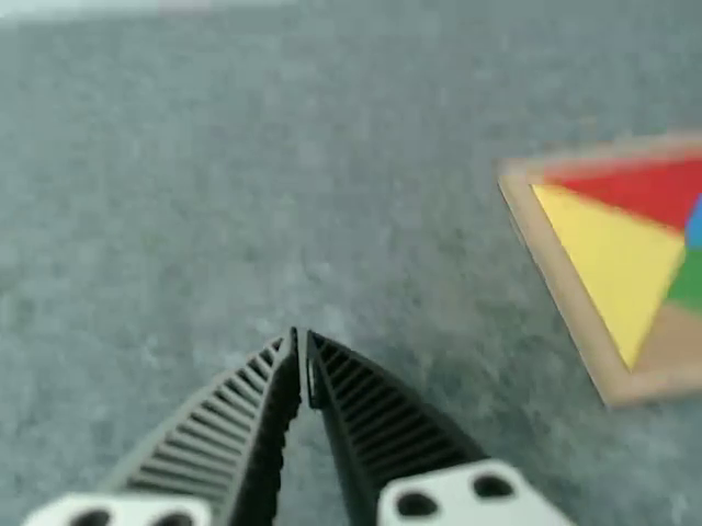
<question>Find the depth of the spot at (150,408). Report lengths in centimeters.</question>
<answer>19.5 cm</answer>
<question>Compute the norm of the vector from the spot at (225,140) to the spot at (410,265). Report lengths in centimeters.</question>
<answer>14.0 cm</answer>
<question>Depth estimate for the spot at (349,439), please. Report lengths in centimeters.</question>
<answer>8.8 cm</answer>
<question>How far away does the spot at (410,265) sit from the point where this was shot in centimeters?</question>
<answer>22.4 cm</answer>
